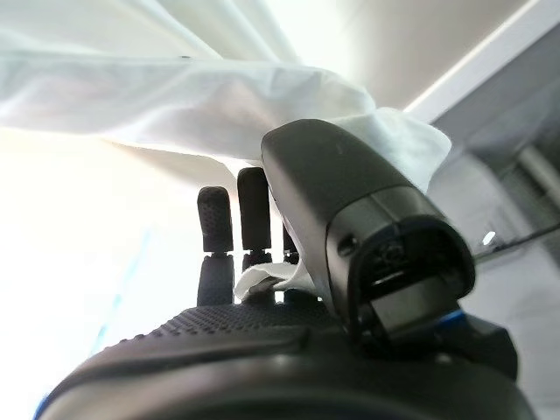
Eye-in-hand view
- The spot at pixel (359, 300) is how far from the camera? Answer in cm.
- approx. 5.1 cm
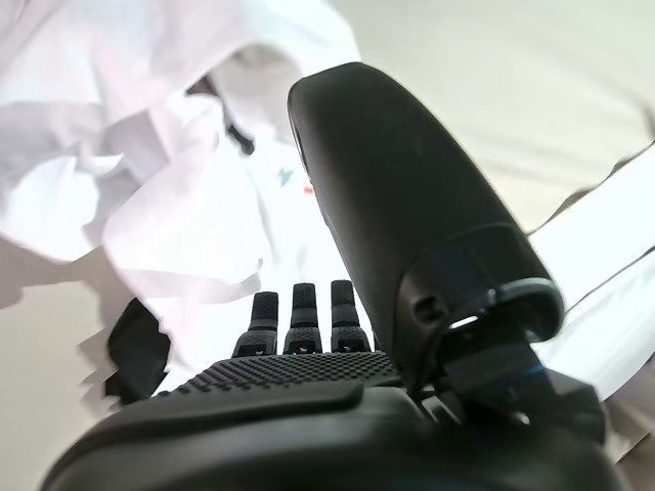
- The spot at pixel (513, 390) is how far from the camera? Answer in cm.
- approx. 4.9 cm
